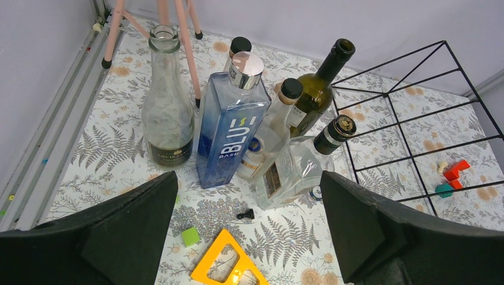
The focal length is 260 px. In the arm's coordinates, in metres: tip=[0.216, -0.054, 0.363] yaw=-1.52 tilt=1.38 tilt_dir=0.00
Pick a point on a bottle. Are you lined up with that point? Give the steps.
Bottle: at (312, 105)
Where the gripper would land, going straight down: (201, 248)
Gap right in the image ≈ 0.145 m
Gap up in the image ≈ 0.201 m
Image right, in the arm's axes = (cos(yaw), sin(yaw)) = (cos(-1.52), sin(-1.52)) = (0.051, -0.999)
Image up, in the arm's axes = (-sin(yaw), cos(yaw)) = (0.999, 0.051)
Move = gap right × image right + gap up × image up = 0.145 × (0.051, -0.999) + 0.201 × (0.999, 0.051) = (0.208, -0.135) m
New position = tip + move = (0.216, -0.054) + (0.208, -0.135) = (0.424, -0.189) m
Distance to move = √(0.208² + (-0.135)²) = 0.248 m
Lined up (within 0.02 m)? 0.248 ≥ 0.02, so no
